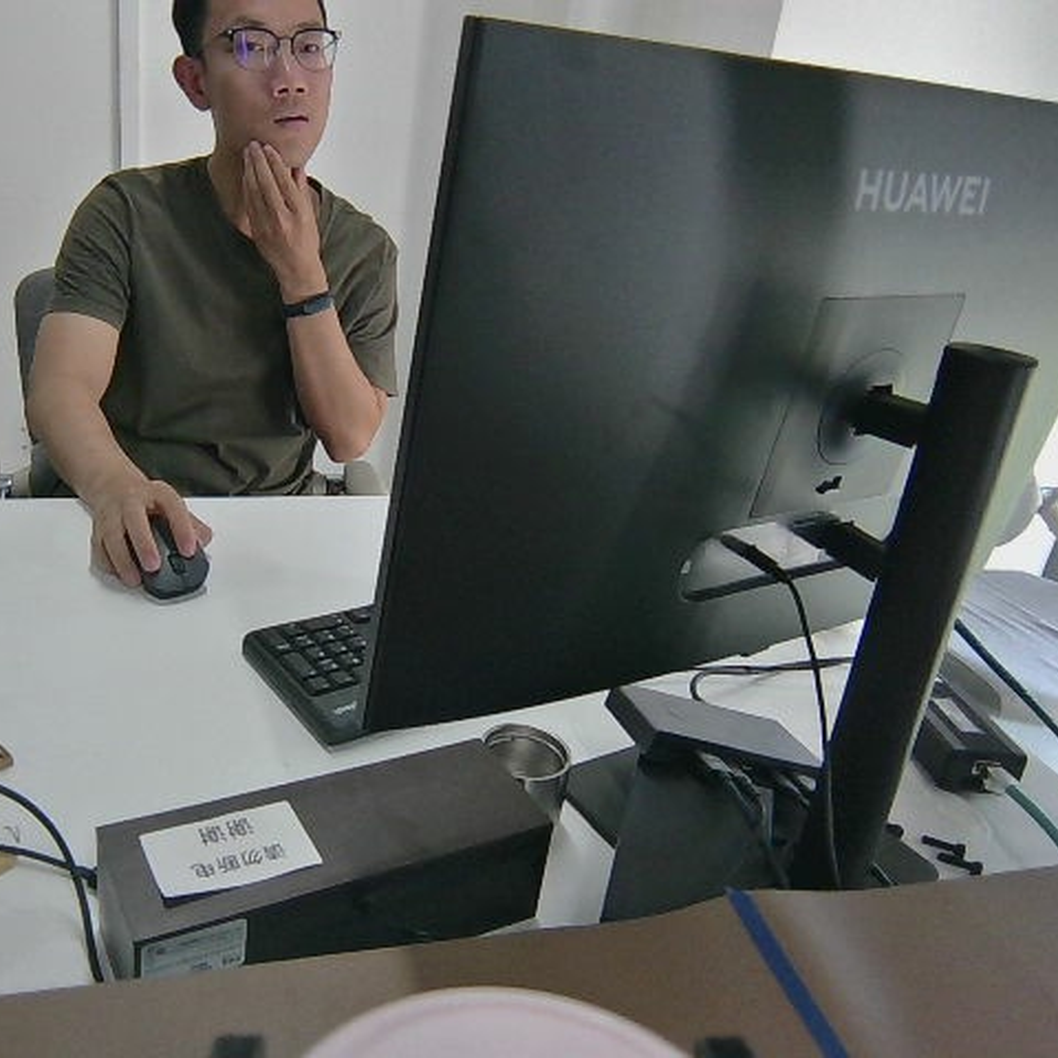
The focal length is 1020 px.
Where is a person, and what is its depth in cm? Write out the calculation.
Position in the image: (221, 265)
Edge pixels: (42, 293), (395, 293)
Size in pixels = 395 − 42 = 353 px
Actual size ≈ 45.2 cm
Distance = focal length × actual size ÷ size in pixels = 1020 × 45.2 ÷ 353 = 130.6 cm
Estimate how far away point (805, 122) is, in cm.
43.7
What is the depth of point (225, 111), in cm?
117.8
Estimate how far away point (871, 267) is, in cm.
49.4
